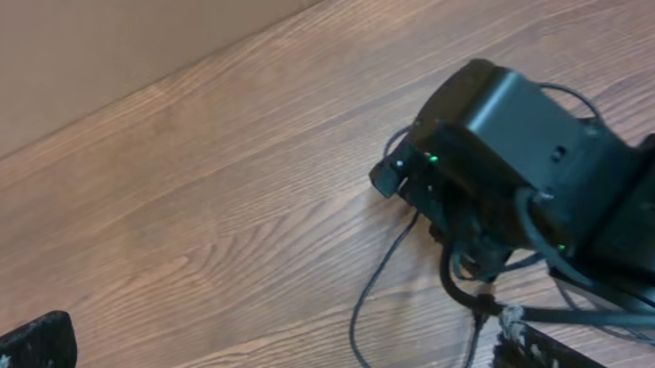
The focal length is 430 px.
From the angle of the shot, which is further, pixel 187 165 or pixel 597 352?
pixel 187 165

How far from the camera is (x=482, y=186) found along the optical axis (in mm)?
230

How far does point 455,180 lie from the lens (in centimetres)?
24.2

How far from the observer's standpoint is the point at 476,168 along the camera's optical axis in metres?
0.22

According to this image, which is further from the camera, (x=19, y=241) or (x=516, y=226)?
(x=19, y=241)

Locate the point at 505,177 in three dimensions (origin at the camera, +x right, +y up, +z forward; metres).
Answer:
(0.083, 0.003, 0.211)

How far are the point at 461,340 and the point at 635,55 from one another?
0.35 meters

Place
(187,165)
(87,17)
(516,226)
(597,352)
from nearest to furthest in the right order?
1. (516,226)
2. (597,352)
3. (87,17)
4. (187,165)

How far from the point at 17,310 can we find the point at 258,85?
18.05 inches

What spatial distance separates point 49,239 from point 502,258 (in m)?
0.58

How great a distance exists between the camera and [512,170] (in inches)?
8.00

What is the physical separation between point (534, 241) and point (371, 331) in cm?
28.7

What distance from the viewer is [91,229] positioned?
56.9cm

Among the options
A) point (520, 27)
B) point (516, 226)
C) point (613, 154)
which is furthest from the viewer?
point (520, 27)

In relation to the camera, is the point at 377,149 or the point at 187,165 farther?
the point at 187,165

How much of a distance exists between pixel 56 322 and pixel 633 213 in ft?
0.71

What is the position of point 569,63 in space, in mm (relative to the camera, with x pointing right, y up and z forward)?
(265, 133, 497)

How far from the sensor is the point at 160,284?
0.53m

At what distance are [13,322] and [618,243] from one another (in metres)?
0.69

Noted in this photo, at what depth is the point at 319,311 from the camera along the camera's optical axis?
485mm

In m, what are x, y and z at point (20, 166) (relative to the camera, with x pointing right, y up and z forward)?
(-0.471, 0.027, 0.620)

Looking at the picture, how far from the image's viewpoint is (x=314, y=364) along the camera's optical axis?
0.47 meters

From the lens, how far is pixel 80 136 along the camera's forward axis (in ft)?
2.00
